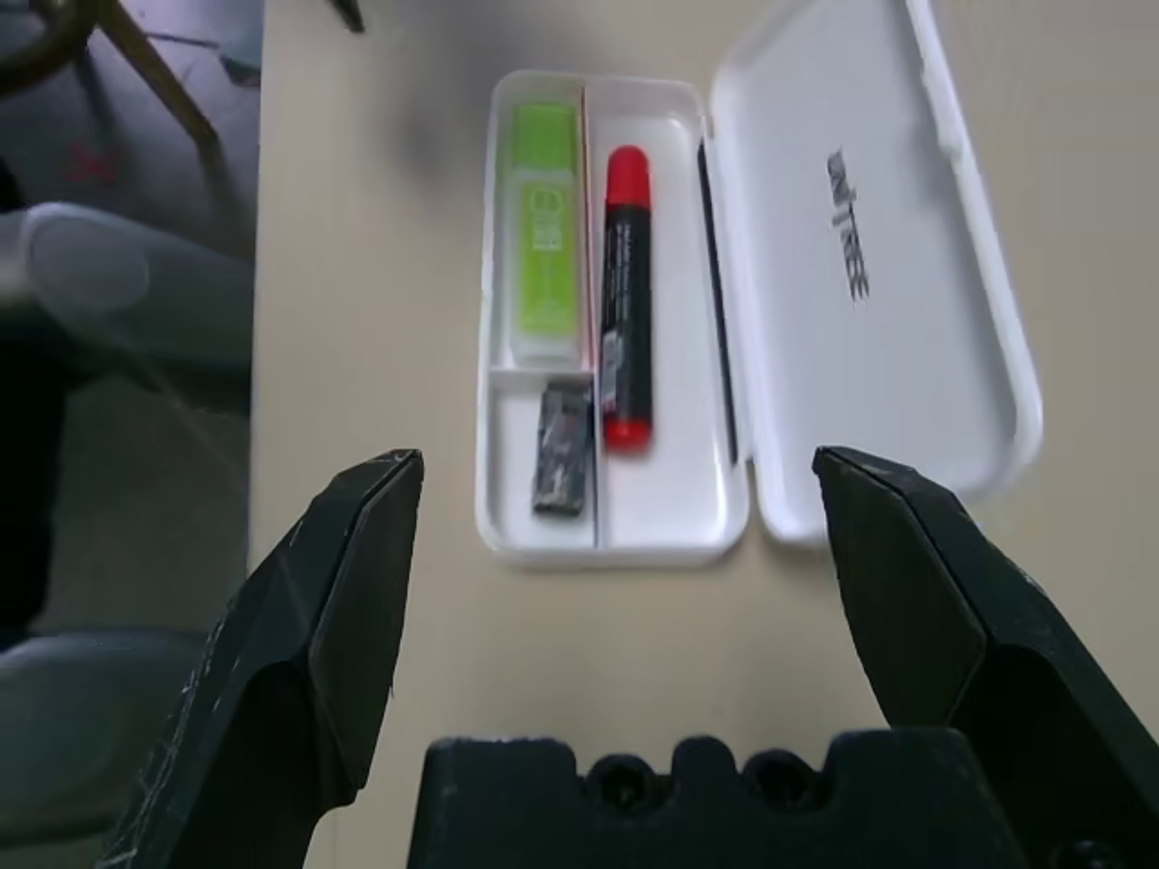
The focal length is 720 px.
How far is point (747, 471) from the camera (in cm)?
24.8
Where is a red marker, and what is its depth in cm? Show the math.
Pixel: (625, 299)
Opposite edges: (603, 301), (651, 301)
Span in pixels = 651 - 603 = 48 px
Real span ~ 1.7 cm
Depth = focal length * real span / span in pixels = 720 * 1.7 / 48 = 25.5 cm
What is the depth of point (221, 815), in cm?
6.8
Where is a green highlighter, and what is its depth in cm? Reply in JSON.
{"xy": [542, 221], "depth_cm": 27.0}
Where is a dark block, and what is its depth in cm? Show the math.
Pixel: (564, 451)
Opposite edges: (558, 514), (570, 382)
Span in pixels = sqrt((570 - 558)**2 + (514 - 382)**2) = 133 px
Real span ~ 4.7 cm
Depth = focal length * real span / span in pixels = 720 * 4.7 / 133 = 25.4 cm
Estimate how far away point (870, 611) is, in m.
0.10
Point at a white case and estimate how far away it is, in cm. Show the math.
Pixel: (625, 515)
Opposite edges: (480, 356), (992, 222)
Span in pixels = sqrt((992 - 480)**2 + (356 - 222)**2) = 529 px
Real span ~ 16.1 cm
Depth = focal length * real span / span in pixels = 720 * 16.1 / 529 = 21.9 cm
